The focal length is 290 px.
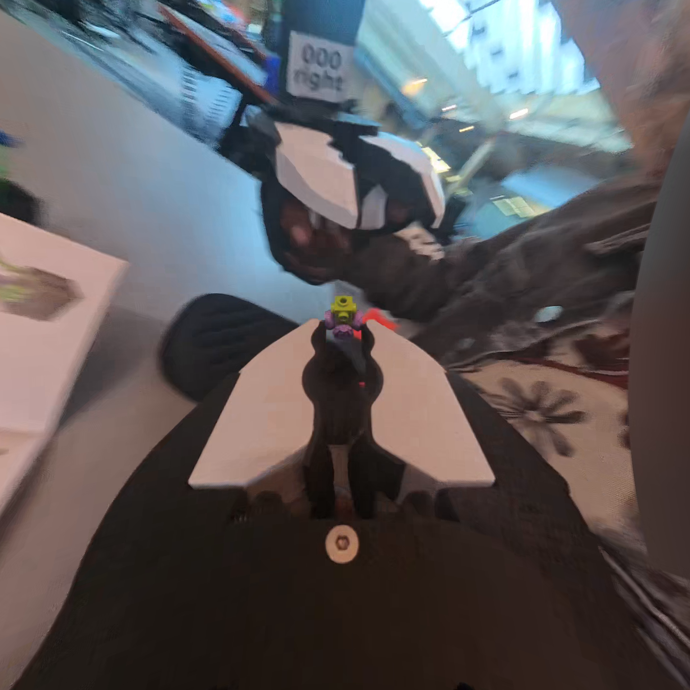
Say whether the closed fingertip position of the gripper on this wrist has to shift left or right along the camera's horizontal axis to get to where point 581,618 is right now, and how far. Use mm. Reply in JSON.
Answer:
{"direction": "right", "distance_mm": 35}

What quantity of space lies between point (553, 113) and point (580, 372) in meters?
5.97

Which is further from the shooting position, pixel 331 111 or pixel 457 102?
pixel 457 102

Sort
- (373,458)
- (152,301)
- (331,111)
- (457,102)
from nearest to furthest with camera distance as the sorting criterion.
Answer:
(373,458)
(331,111)
(152,301)
(457,102)

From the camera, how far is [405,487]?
6.7cm

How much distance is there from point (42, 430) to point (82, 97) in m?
0.52

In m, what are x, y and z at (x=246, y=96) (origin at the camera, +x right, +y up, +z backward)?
(-0.468, 1.177, -1.373)

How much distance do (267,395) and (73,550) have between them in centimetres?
12.7

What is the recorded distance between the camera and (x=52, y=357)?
14.6 centimetres

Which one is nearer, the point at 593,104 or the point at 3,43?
the point at 3,43

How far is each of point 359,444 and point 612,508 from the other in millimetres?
163

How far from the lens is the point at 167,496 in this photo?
0.06 m

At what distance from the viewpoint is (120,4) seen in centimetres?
319.2

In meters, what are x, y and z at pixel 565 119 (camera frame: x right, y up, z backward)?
(3.111, 3.183, -4.092)

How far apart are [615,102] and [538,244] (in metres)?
4.55

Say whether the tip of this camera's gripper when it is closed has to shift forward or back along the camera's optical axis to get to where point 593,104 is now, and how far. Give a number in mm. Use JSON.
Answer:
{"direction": "forward", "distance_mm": 3621}

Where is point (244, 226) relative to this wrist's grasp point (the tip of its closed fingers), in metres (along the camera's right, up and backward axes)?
(-0.151, 0.170, -0.293)

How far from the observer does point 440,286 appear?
32.7 cm

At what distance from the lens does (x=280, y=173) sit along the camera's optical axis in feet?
0.43

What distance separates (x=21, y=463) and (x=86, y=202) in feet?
0.84

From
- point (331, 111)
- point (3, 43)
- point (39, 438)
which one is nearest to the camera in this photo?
point (39, 438)

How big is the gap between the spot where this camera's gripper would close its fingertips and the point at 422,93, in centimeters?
636.0

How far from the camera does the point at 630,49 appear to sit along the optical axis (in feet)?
8.95

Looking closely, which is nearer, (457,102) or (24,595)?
(24,595)

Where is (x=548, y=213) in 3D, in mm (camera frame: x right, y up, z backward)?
(194, 125, -276)

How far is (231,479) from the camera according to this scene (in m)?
0.06

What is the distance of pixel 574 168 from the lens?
13.895 ft
